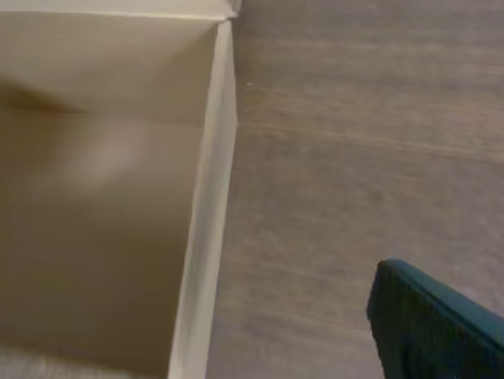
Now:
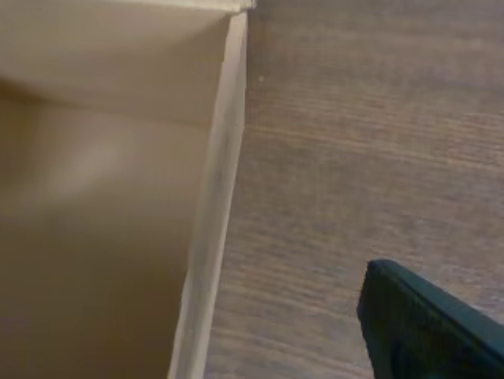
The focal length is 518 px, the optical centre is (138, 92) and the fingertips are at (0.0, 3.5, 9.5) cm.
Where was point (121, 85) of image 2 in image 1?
[131, 90]
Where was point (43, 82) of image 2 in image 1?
[64, 92]
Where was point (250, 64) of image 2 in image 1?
[238, 70]
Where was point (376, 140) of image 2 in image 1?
[348, 130]
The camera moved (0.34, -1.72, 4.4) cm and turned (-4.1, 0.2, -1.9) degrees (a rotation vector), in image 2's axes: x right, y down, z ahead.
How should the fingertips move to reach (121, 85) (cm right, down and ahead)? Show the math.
In image 1: (131, 90)
Lens distortion: small
Without the rotation = (131, 90) rotated by (4.1, -0.2, 1.9) degrees = (130, 53)
Disparity in y = 53 - 85 = -32 px
Pixels from centre = 53 - 92 = -39 px
Depth = (focal length * move down - pixels from centre * move ahead) / disparity = (518 * (-1.72) - (-39) * 4.4) / (-32) = (-890.96 - (-171.6)) / (-32) = -719.36 / (-32) = 22.5 cm
Right of the camera = (x - centre x) * depth / focal length = (121 - 138) * 22.5 / 518 = -0.7 cm
Down from the camera = (y - centre y) * depth / focal length = (85 - 92) * 22.5 / 518 = -0.3 cm
Offset = (right, down, depth) - fingertips = (-0.7, -0.3, 22.5) - (0.0, 3.5, 9.5) = (-0.7, -3.8, 13.0) cm
Between the fingers? no
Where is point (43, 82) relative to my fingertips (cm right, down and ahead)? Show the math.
In image 1: (64, 92)
Lens distortion: small
Without the rotation = (64, 92) rotated by (4.1, -0.2, 1.9) degrees = (63, 52)
Disparity in y = 52 - 82 = -30 px
Pixels from centre = 52 - 92 = -40 px
Depth = (focal length * move down - pixels from centre * move ahead) / disparity = (518 * (-1.72) - (-40) * 4.4) / (-30) = (-890.96 - (-176)) / (-30) = -714.96 / (-30) = 23.8 cm
Right of the camera = (x - centre x) * depth / focal length = (43 - 138) * 23.8 / 518 = -4.4 cm
Down from the camera = (y - centre y) * depth / focal length = (82 - 92) * 23.8 / 518 = -0.5 cm
Offset = (right, down, depth) - fingertips = (-4.4, -0.5, 23.8) - (0.0, 3.5, 9.5) = (-4.4, -4.0, 14.3) cm
Between the fingers? no
